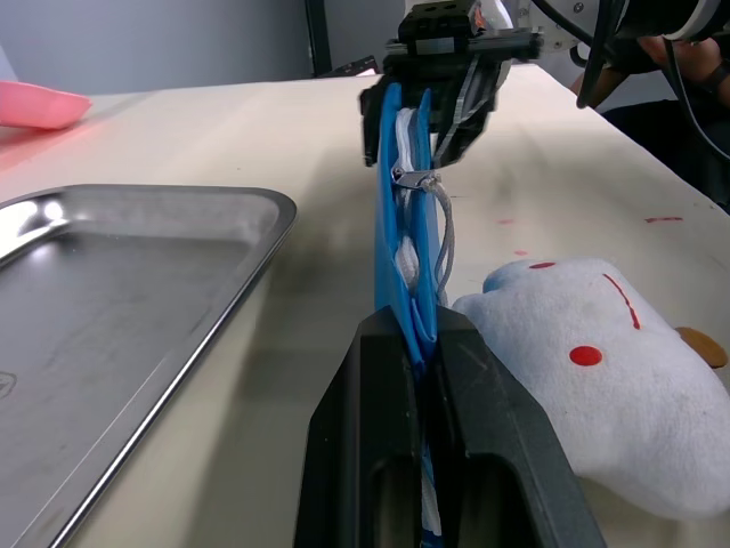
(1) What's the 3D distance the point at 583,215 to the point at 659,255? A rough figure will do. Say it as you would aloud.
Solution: Five centimetres
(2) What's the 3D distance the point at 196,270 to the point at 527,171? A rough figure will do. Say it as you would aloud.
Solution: Twenty-four centimetres
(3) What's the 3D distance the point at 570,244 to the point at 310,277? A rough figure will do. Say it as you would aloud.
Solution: Fourteen centimetres
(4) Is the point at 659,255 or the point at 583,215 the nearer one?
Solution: The point at 659,255
